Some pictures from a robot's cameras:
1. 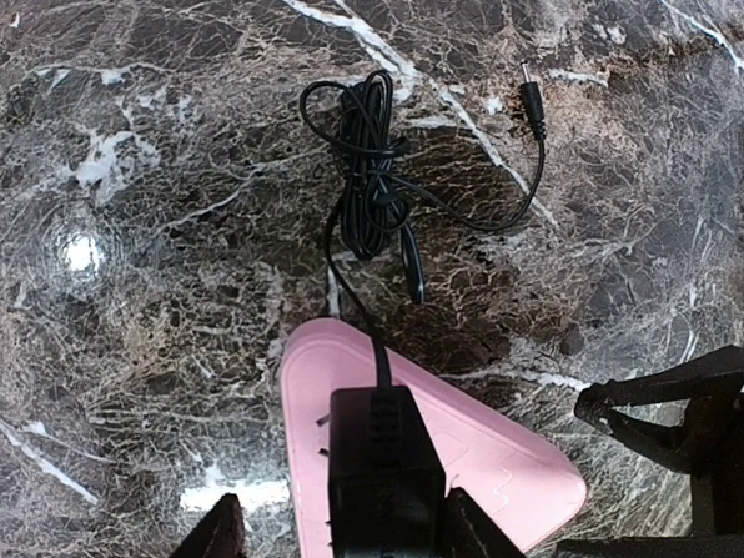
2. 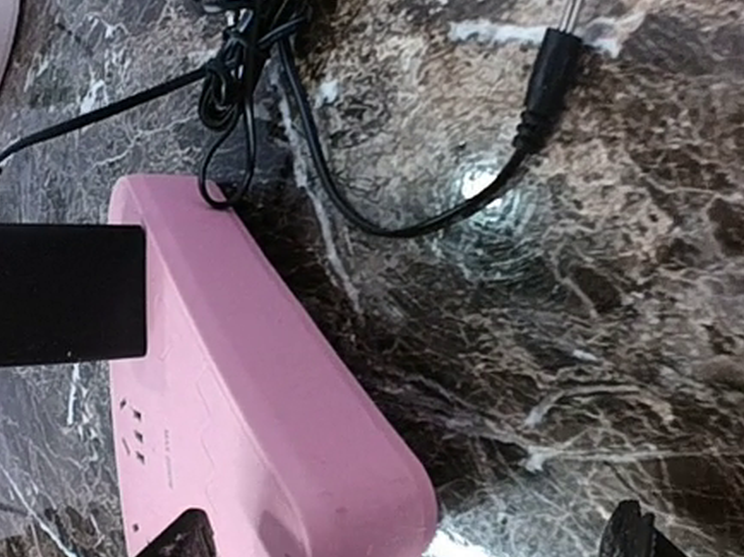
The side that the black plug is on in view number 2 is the right.
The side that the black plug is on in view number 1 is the right.
